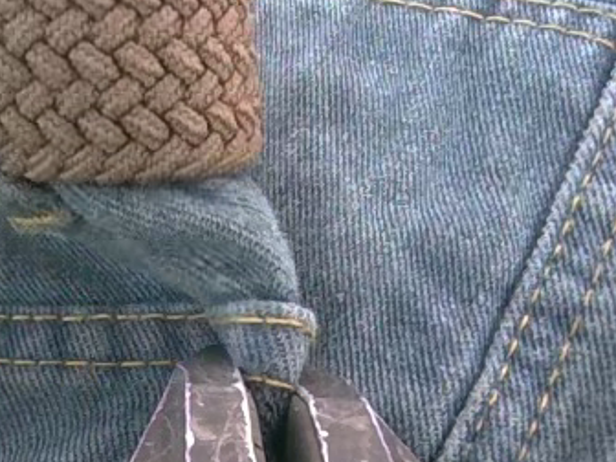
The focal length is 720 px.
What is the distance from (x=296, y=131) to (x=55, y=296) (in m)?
0.04

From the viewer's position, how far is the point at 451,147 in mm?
112

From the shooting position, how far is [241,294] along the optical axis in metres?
0.09

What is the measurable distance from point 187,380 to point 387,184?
0.145ft

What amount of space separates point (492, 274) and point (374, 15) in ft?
0.16

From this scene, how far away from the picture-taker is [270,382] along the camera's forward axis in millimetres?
87

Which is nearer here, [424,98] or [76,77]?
[76,77]

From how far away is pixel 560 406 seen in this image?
0.10 metres

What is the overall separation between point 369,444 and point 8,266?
0.203ft

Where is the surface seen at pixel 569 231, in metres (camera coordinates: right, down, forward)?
(0.035, 0.000, 0.103)

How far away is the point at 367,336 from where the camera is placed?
10.1 cm

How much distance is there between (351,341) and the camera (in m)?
0.10

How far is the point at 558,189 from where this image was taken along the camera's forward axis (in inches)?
4.18

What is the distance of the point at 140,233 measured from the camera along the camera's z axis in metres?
0.09

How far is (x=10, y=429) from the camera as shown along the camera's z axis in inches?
3.87

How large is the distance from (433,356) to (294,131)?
4.0 cm

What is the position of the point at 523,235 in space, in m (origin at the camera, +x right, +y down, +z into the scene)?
(0.029, 0.001, 0.104)

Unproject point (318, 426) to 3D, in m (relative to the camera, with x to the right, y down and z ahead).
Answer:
(0.001, 0.021, 0.076)
